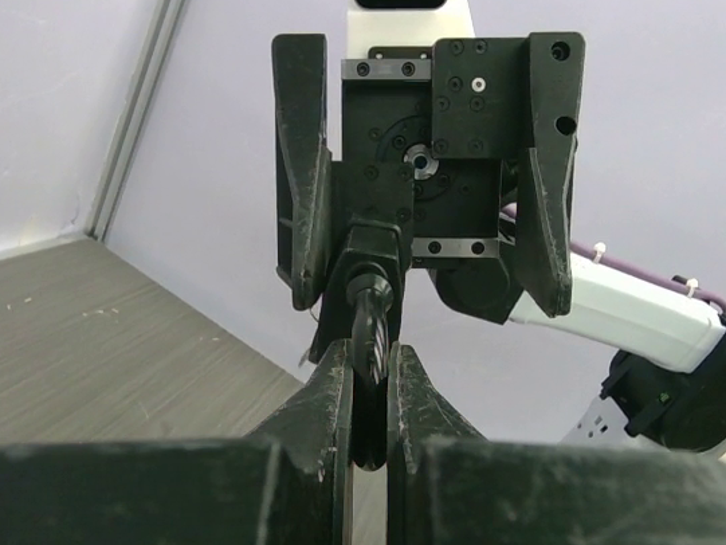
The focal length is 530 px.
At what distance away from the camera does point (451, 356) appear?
0.838 m

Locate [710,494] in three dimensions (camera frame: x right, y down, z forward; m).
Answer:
(0.022, 0.014, 0.032)

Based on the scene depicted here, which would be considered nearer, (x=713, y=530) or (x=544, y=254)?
(x=713, y=530)

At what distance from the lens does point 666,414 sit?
0.419 m

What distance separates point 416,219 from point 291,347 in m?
0.693

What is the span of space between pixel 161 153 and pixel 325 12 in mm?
351

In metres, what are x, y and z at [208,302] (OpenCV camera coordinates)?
(-0.265, 0.053, 0.912)

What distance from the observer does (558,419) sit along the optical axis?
32.20 inches

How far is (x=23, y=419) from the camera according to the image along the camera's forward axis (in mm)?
564

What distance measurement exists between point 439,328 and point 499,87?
2.066 feet

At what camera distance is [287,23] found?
0.768 metres

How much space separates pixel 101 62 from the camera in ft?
2.500

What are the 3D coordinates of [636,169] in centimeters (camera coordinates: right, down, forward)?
(35.7, -13.4, 68.0)

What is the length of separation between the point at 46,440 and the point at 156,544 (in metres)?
0.637

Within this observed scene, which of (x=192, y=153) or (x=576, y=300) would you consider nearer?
(x=576, y=300)

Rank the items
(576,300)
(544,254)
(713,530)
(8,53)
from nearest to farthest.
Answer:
1. (713,530)
2. (544,254)
3. (576,300)
4. (8,53)

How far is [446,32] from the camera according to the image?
240 mm

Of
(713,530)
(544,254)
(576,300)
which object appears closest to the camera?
(713,530)

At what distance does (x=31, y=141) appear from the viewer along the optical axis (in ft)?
2.397

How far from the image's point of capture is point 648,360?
0.445m

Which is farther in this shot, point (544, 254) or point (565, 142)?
point (565, 142)

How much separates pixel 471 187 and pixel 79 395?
1.875 ft

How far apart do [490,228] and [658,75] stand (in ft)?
1.800
